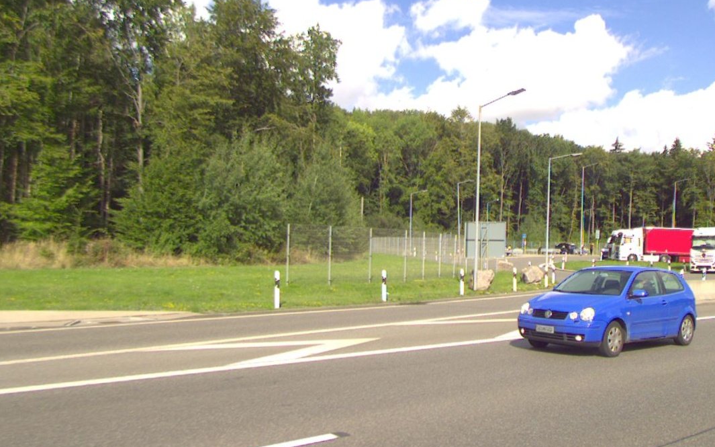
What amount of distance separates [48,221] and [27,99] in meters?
6.61

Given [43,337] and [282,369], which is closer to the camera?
[282,369]

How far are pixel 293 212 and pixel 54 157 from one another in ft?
55.8

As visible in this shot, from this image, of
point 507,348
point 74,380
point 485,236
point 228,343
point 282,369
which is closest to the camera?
point 74,380

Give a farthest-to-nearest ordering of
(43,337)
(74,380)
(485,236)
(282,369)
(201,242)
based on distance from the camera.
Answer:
(201,242)
(485,236)
(43,337)
(282,369)
(74,380)

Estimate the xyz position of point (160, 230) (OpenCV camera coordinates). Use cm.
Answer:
(-1083, 44, 3774)

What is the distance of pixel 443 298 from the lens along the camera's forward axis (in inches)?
987

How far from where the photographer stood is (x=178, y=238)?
123ft

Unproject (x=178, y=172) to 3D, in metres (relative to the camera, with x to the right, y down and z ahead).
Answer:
(-10.31, -2.82, 39.67)

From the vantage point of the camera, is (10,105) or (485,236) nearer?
(485,236)

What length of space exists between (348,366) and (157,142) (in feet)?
132

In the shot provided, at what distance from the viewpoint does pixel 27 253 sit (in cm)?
3100

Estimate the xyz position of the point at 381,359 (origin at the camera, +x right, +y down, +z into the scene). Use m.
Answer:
(0.36, 1.93, 9.74)

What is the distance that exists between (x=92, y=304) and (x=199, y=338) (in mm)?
7409

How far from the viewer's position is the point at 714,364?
30.3 feet

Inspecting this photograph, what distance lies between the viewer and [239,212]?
40808 millimetres

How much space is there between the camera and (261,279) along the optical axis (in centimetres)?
2688

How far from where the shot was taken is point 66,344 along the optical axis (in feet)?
38.9

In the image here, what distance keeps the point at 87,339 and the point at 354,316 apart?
7.05 metres

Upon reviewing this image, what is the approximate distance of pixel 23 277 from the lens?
24.0m

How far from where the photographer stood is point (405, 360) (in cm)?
959

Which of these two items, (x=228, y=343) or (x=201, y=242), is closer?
(x=228, y=343)

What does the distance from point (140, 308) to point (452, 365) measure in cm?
1085
